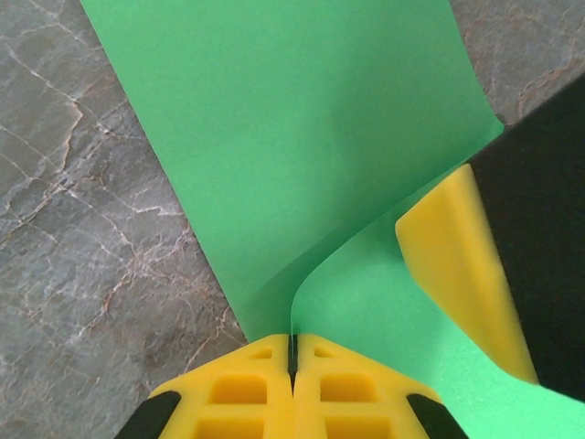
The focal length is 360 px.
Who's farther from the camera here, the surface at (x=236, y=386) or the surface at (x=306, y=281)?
The more distant is the surface at (x=306, y=281).
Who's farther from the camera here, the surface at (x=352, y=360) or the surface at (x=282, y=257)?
The more distant is the surface at (x=282, y=257).
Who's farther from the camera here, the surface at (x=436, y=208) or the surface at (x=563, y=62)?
The more distant is the surface at (x=563, y=62).
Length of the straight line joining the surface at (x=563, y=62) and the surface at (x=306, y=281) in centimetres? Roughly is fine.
roughly 11 cm
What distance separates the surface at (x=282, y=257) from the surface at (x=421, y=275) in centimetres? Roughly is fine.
Around 4 cm.
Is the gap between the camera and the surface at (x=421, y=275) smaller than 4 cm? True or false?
False.
